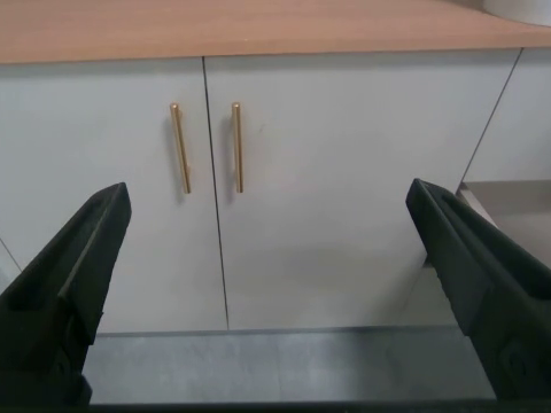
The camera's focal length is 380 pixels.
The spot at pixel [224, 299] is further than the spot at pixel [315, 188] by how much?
~7.3 in
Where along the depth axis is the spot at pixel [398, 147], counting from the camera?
~22.7 in
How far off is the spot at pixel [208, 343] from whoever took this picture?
~37.8 in
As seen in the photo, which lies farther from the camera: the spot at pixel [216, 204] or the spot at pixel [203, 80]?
the spot at pixel [216, 204]
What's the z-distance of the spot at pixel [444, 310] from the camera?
~35.1 in
